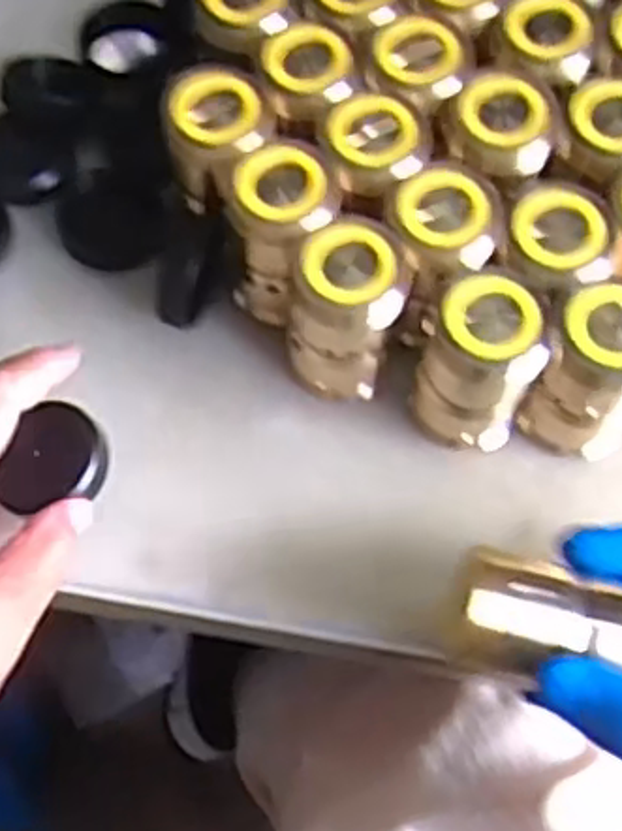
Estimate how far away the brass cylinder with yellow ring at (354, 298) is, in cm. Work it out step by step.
Opposite edges: (358, 217), (336, 398)
Real size ≈ 6.9 cm
Apparent size = √((358 − 336)² + (398 − 217)²) = 182 px
Focal length ≈ 1070 px
Distance from the camera = focal length × real size / apparent size = 1070 × 6.9 / 182 = 40.6 cm
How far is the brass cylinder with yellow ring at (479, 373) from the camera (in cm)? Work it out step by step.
Opposite edges: (510, 276), (452, 445)
Real size ≈ 6.5 cm
Apparent size = √((510 − 452)² + (445 − 276)²) = 179 px
Distance from the camera = focal length × real size / apparent size = 1070 × 6.5 / 179 = 38.9 cm
